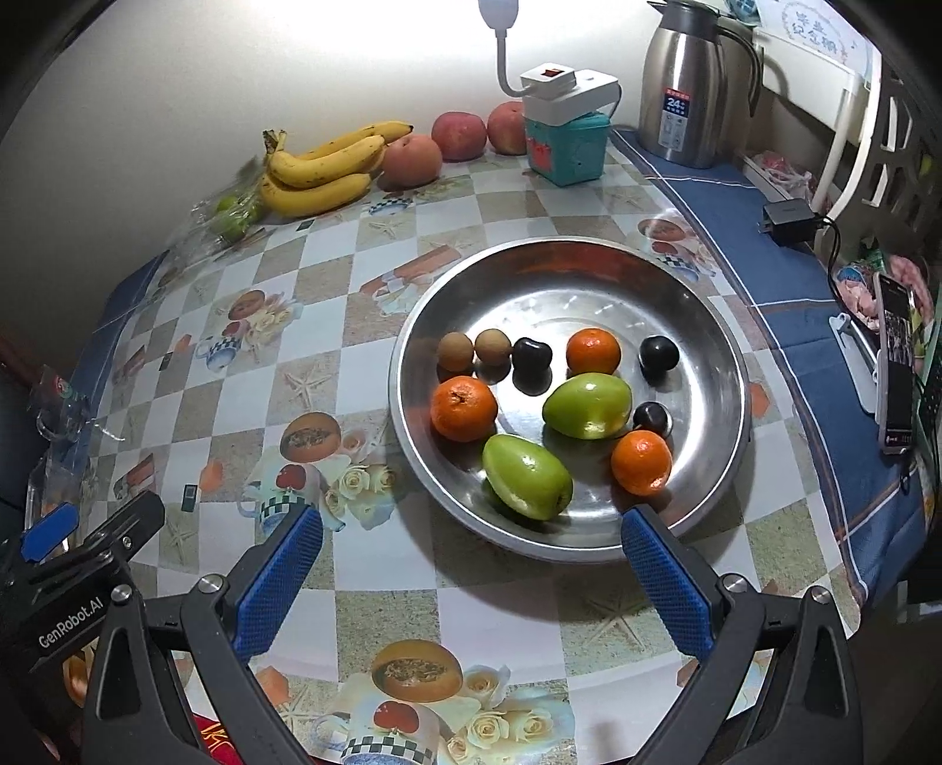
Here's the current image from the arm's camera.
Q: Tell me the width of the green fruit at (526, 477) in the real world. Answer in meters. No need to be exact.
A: Close to 0.04 meters.
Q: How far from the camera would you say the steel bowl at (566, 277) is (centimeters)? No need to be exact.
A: It's 27 centimeters away.
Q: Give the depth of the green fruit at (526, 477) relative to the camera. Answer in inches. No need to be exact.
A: The green fruit at (526, 477) sits about 7 inches away.
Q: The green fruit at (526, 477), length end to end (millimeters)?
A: Best guess, 57 millimeters.
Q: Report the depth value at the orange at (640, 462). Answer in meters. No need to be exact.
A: It's roughly 0.18 meters from the lens.
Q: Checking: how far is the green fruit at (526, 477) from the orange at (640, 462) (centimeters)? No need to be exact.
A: Straight line: 6 centimeters.
